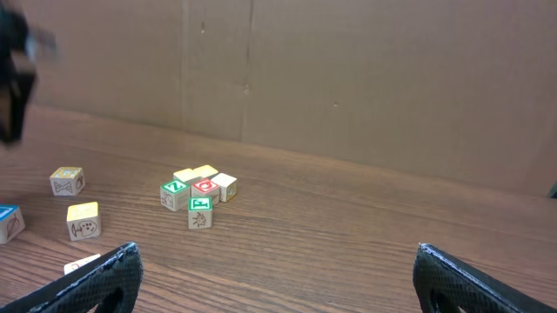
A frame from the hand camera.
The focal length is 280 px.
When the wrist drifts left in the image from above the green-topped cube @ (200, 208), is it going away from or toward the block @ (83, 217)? toward
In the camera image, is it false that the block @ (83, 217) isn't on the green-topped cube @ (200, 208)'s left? yes
